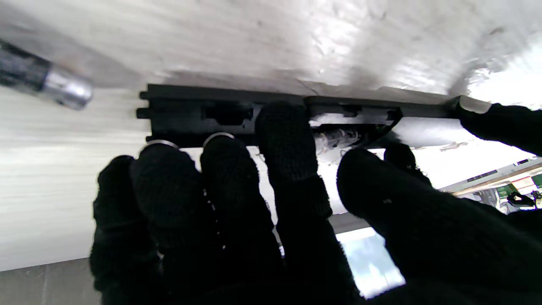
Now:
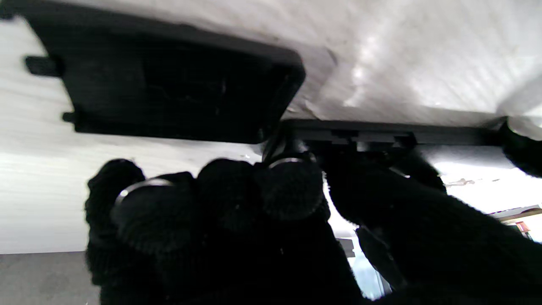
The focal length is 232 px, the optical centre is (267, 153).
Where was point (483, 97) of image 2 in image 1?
[433, 88]
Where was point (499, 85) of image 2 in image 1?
[441, 80]
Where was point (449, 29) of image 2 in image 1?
[385, 64]
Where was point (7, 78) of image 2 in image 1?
[127, 138]
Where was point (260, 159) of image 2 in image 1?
hidden
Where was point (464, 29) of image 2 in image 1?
[395, 61]
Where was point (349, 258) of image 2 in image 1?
hidden
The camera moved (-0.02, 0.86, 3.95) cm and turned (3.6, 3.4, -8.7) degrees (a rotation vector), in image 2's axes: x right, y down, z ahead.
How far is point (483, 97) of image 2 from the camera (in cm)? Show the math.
Match in image 1: (433, 88)
Lens distortion: small
Corrected for the turn = (433, 88) rotated by (-3.6, -3.4, 8.7) degrees = (418, 129)
Parallax in x = 418 − 483 = -65 px
Pixels from centre = 418 − 267 = 151 px
Depth = (focal length × move right − pixels from centre × move ahead) / parallax = (232 × (-0.02) − 151 × 3.95) / (-65) = (-4.64 − 596.45) / (-65) = -601.09 / (-65) = 9.2 cm
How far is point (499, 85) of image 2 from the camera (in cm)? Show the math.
Match in image 1: (441, 80)
Lens distortion: small
Corrected for the turn = (441, 80) rotated by (-3.6, -3.4, 8.7) degrees = (426, 123)
Parallax in x = 426 − 499 = -73 px
Pixels from centre = 426 − 267 = 159 px
Depth = (focal length × move right − pixels from centre × move ahead) / parallax = (232 × (-0.02) − 159 × 3.95) / (-73) = (-4.64 − 628.05) / (-73) = -632.69 / (-73) = 8.7 cm
